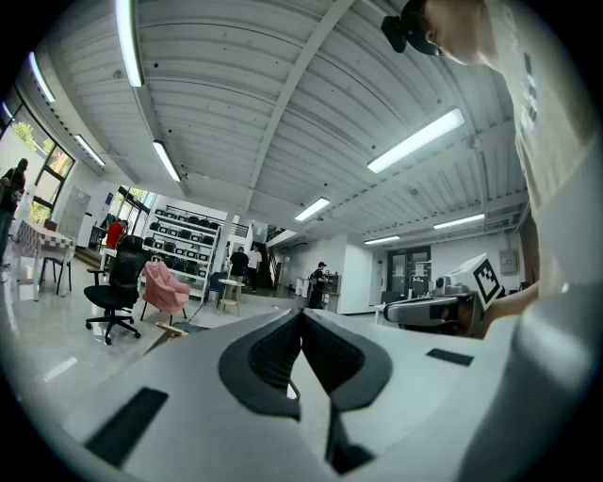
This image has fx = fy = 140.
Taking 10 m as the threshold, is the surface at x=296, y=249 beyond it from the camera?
no
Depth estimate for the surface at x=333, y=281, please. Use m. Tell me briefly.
4.69 m.
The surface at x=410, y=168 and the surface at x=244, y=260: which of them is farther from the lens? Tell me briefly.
Probably the surface at x=244, y=260.
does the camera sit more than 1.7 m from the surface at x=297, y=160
yes
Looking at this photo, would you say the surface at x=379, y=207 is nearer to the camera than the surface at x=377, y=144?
no
